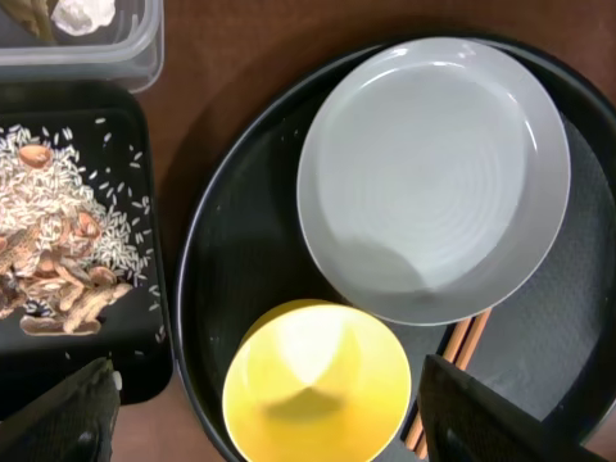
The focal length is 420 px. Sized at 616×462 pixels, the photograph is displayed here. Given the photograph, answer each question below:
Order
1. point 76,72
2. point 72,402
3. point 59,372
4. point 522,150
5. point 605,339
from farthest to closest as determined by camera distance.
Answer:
1. point 605,339
2. point 522,150
3. point 59,372
4. point 76,72
5. point 72,402

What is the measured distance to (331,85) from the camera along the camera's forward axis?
10.93 inches

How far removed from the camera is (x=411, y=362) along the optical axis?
1.083 feet

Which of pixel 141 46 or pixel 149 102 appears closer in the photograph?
pixel 141 46

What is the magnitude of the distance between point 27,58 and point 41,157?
11.2 centimetres

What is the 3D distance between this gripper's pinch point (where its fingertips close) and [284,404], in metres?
0.225

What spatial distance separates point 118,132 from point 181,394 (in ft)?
0.615

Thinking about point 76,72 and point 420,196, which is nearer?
point 76,72

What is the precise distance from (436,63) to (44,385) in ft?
1.108

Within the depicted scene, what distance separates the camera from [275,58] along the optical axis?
271mm

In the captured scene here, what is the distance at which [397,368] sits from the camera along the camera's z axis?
28.0 centimetres

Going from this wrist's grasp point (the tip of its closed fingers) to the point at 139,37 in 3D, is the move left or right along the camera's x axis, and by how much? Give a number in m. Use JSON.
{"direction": "left", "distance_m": 0.055}

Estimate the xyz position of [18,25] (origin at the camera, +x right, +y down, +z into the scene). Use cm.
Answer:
(-17.0, -12.1, 22.9)

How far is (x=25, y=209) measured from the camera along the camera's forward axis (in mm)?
238

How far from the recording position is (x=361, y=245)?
30.2cm

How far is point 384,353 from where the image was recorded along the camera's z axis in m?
0.283

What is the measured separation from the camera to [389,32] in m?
0.286

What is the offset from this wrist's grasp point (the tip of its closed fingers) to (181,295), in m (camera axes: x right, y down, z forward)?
(-0.071, 0.007, 0.163)

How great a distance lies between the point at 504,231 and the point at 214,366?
235 millimetres

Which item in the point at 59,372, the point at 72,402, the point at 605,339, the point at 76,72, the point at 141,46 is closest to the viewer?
the point at 72,402

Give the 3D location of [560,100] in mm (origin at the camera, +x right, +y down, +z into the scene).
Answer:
(178, -92, 310)

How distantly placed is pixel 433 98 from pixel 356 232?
0.349ft

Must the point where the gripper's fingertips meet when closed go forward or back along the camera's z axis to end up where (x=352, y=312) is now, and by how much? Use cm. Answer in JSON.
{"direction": "forward", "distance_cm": 17.0}

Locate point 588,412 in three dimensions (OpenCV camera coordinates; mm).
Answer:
(230, 149, 360)

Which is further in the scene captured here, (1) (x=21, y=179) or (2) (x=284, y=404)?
(2) (x=284, y=404)

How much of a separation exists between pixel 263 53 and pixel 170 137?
0.082m

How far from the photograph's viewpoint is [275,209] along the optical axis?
285 millimetres
